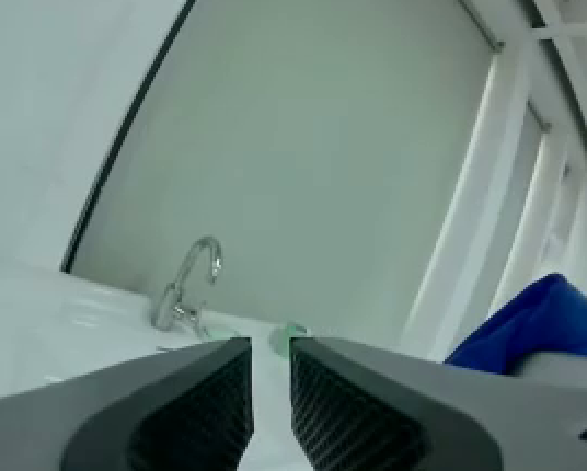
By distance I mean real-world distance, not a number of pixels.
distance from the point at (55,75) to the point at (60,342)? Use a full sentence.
distance from the point at (55,75) to the point at (60,342) is roughly 545mm

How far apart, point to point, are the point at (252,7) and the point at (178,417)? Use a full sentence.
The actual distance between the point at (252,7) and the point at (178,417) is close to 1139mm.

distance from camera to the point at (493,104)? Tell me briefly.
The point at (493,104) is at a depth of 1768mm.

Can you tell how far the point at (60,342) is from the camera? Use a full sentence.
From where the picture was taken, the point at (60,342) is about 519mm away.

